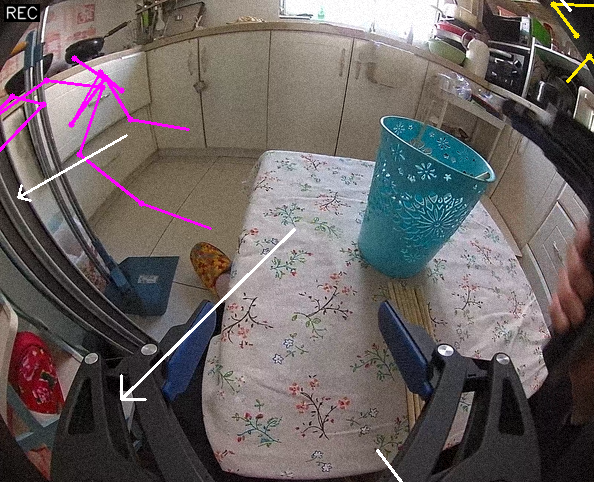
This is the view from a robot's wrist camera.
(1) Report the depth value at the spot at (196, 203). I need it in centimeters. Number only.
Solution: 96.3
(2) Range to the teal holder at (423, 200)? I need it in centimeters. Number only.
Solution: 16.8
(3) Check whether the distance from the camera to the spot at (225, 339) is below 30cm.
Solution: Yes.
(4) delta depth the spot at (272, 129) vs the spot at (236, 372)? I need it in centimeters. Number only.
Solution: 91.3
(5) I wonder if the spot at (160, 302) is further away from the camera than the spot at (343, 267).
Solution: Yes.
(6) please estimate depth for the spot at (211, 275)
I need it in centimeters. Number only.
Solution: 61.3
